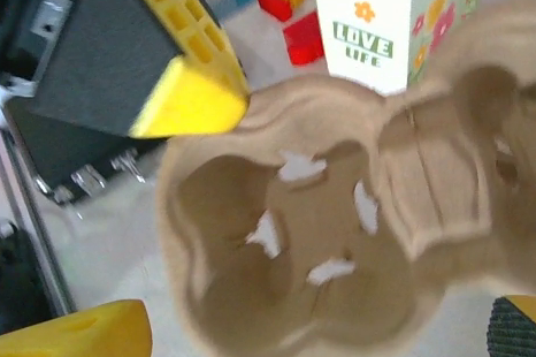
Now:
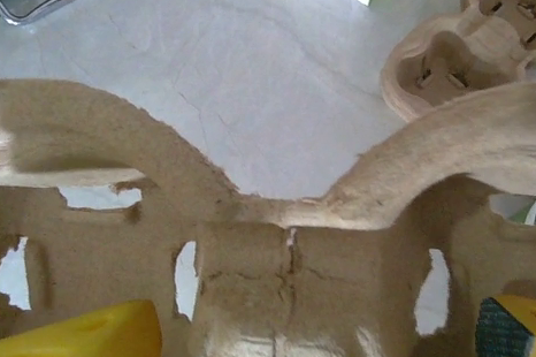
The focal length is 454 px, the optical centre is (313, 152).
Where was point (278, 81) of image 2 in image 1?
hidden
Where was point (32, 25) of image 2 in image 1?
[154, 178]
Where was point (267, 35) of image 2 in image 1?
hidden
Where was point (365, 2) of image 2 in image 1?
hidden
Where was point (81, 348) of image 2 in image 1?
on the gripper
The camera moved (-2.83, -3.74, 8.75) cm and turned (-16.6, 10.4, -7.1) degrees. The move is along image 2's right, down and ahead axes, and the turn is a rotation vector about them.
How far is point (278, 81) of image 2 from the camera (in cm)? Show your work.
Same point in image 1: hidden, so can't triangulate
Estimated depth ≈ 42.9 cm
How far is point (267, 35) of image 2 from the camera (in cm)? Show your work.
Same point in image 1: hidden, so can't triangulate
Estimated depth ≈ 44.4 cm
